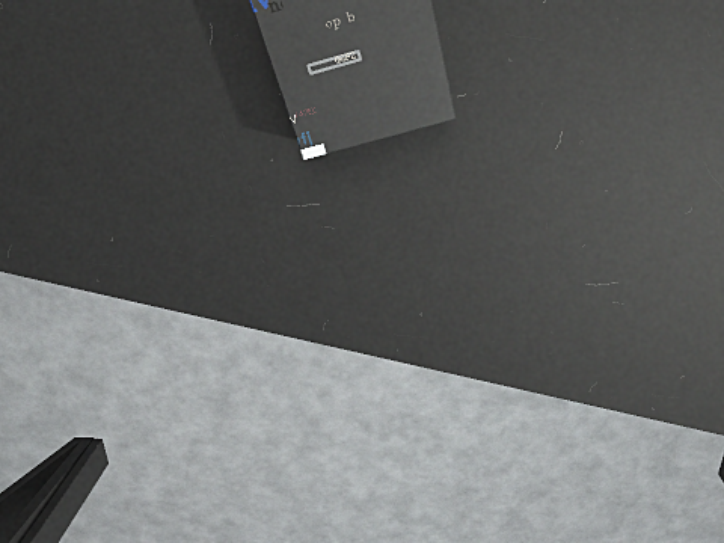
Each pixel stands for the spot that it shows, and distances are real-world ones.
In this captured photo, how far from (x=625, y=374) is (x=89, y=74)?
0.407 metres

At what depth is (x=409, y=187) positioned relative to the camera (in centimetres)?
37.0

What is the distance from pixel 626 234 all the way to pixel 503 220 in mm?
83

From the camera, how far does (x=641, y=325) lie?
0.420 meters

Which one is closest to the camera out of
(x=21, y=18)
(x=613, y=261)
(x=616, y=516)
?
(x=21, y=18)

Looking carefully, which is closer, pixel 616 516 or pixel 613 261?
pixel 613 261

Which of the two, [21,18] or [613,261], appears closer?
[21,18]

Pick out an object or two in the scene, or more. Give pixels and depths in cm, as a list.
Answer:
- box [355, 68]: 30.5 cm

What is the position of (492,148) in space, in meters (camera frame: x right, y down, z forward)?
(0.079, -0.074, 0.358)

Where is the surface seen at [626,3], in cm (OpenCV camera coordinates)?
(14.3, -14.5, 31.9)

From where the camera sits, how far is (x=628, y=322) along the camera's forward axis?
419 mm

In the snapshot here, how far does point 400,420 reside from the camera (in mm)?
1704

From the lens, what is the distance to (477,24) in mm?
325

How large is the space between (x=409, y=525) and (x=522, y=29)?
6.087 ft

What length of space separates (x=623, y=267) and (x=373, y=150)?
0.187 meters

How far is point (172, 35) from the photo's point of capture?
0.329 metres

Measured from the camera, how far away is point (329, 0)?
29.0 centimetres

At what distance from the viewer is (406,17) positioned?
293 mm
